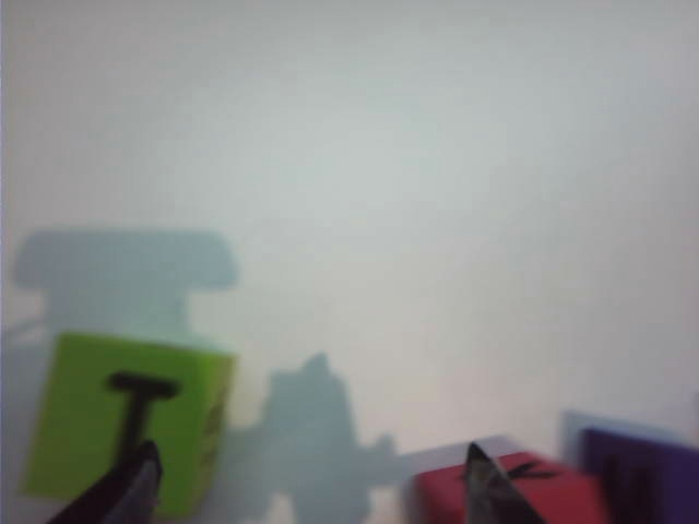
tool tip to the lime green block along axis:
53 mm
